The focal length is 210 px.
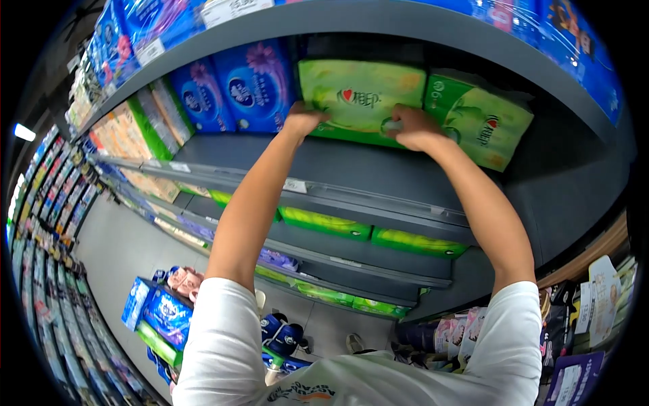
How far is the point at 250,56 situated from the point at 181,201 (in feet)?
2.993

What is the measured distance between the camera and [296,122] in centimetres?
33.1

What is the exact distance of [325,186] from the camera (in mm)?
398

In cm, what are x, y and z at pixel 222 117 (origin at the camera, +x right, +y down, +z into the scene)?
(-32.0, -28.3, 54.3)

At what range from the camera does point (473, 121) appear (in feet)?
1.093

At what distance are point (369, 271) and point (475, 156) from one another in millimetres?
470

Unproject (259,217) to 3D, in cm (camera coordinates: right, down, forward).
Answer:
(-8.8, 1.2, 26.4)

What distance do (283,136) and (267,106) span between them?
0.763 ft

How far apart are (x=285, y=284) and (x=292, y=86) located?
135.1 cm

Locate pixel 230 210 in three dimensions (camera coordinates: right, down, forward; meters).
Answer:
(-0.122, 0.003, 0.244)

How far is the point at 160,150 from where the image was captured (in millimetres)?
500

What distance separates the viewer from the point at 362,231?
66.9cm

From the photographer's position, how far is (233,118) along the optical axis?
539mm

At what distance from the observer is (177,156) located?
57.3 cm

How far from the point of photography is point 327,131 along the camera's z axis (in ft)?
1.551

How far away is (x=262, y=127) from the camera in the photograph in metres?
0.542

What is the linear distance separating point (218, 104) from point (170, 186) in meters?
0.667
